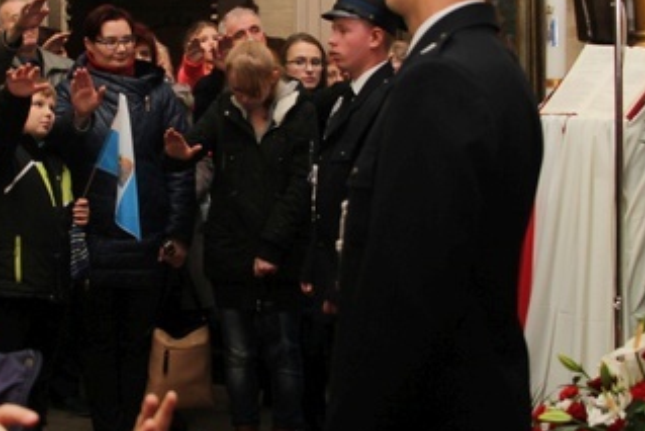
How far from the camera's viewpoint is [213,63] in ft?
21.1

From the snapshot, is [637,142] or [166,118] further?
[637,142]

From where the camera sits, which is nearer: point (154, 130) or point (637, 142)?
point (154, 130)

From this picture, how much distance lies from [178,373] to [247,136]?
104 cm

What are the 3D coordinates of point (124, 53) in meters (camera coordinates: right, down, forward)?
(-0.79, -0.65, 5.11)

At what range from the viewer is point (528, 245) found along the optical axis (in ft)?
20.3

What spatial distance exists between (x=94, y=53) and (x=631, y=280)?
8.88 feet

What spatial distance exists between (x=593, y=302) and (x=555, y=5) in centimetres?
153

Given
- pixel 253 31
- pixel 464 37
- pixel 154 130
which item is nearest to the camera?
pixel 464 37

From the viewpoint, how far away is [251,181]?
16.8 feet

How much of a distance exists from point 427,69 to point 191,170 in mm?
3309

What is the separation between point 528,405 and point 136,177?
10.1ft

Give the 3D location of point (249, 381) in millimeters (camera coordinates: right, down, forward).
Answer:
(-290, 653, 5160)

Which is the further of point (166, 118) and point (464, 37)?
point (166, 118)

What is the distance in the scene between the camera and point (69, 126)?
4.90 m

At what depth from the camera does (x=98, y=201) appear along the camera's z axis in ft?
16.7

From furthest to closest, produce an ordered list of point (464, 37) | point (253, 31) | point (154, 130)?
point (253, 31)
point (154, 130)
point (464, 37)

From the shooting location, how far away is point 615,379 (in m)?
2.81

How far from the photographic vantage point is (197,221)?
5.65 m

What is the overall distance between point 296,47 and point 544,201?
4.69 feet

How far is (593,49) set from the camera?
7074 mm

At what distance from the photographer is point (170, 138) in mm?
5089

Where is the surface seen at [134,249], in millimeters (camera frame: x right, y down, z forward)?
(-737, 136, 5052)
